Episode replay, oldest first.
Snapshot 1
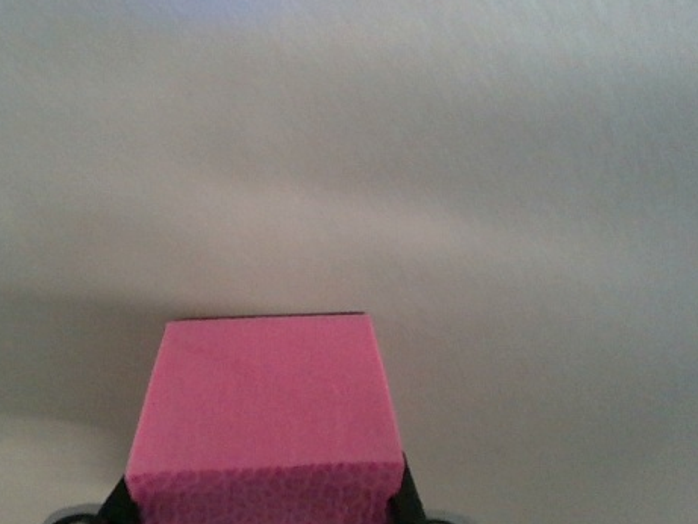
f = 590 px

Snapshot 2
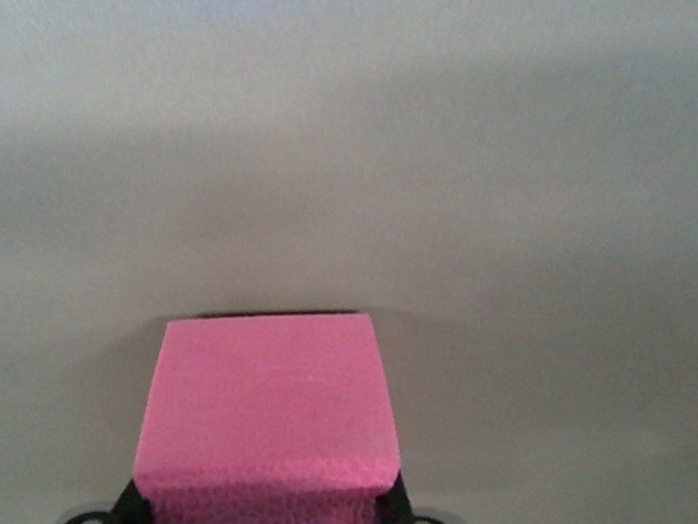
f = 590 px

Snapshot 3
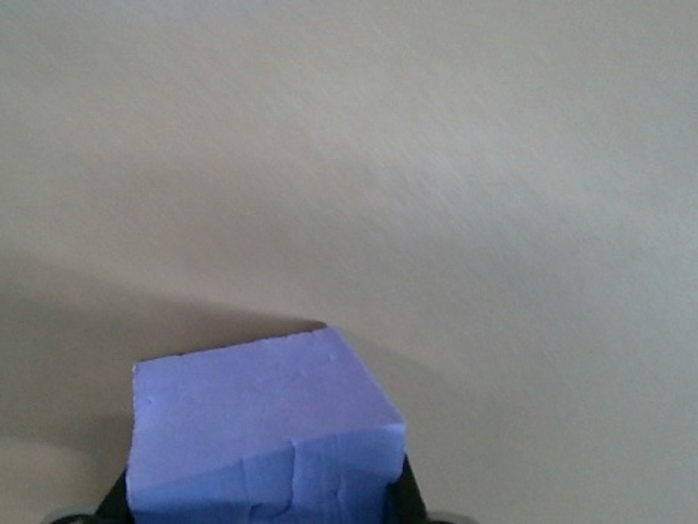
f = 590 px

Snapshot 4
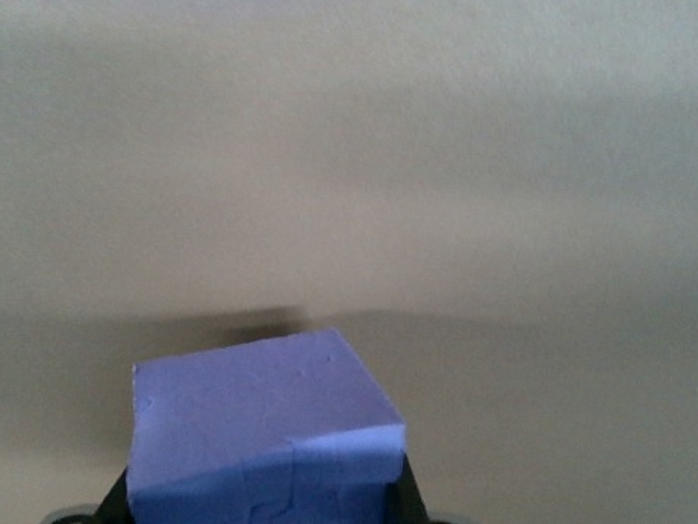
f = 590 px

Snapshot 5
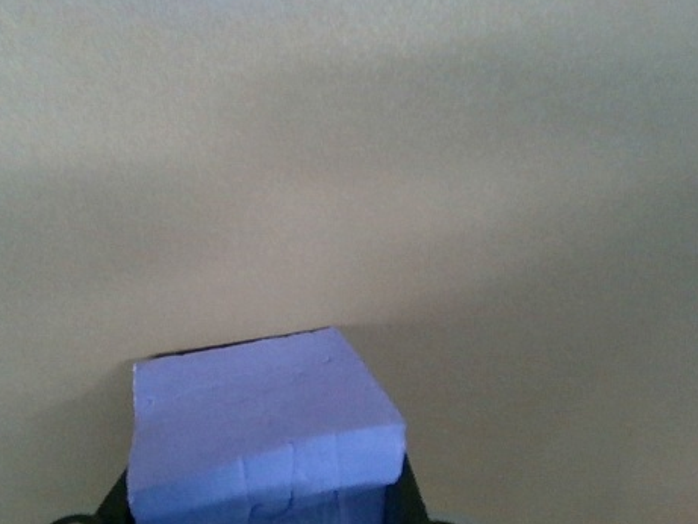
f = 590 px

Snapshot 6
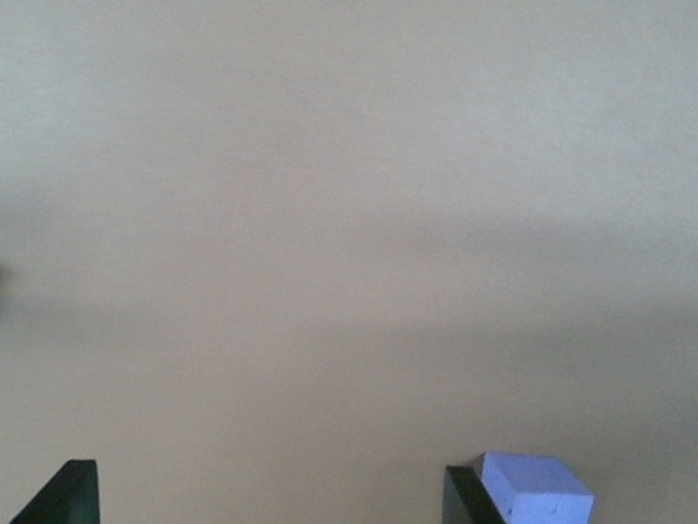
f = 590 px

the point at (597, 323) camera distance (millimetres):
480
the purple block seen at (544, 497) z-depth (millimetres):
430
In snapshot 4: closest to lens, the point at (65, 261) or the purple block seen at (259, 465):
purple block seen at (259, 465)
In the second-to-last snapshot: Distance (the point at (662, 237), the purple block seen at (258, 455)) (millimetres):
149
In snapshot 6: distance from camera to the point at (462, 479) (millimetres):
141
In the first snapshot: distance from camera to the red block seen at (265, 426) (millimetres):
133
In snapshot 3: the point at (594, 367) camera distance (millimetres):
219
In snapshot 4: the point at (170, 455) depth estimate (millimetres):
120
